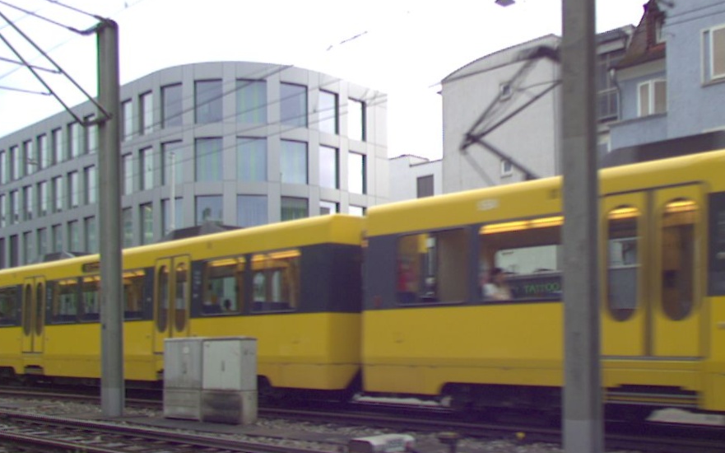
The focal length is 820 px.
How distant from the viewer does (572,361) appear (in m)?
10.4

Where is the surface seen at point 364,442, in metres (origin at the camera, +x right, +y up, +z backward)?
(0.03, -2.90, -11.13)

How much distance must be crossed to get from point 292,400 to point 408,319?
3913 mm

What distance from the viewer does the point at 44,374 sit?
879 inches

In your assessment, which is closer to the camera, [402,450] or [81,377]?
[402,450]

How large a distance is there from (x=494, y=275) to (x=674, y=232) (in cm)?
456

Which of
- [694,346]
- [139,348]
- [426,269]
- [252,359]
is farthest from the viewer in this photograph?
[139,348]

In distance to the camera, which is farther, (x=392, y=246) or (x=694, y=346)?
(x=392, y=246)

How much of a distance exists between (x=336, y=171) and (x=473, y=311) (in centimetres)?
4376

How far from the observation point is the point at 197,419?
13878 mm

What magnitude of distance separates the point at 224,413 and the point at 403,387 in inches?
126

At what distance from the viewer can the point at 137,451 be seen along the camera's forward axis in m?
10.7

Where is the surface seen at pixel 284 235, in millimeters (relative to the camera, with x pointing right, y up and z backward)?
(-1407, -194, -15183)

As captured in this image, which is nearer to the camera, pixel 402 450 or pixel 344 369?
pixel 402 450

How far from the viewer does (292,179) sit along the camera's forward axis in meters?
53.3

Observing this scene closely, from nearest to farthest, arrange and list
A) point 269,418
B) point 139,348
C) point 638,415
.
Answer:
point 638,415
point 269,418
point 139,348

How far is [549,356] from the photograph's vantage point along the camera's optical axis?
1067 centimetres

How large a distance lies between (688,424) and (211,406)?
7.59 m

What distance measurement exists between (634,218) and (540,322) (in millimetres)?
1843

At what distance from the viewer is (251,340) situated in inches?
527

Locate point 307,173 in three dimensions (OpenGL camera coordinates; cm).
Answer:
(-345, 318, -5348)

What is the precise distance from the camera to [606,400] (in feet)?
28.3

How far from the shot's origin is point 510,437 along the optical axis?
11.2 meters
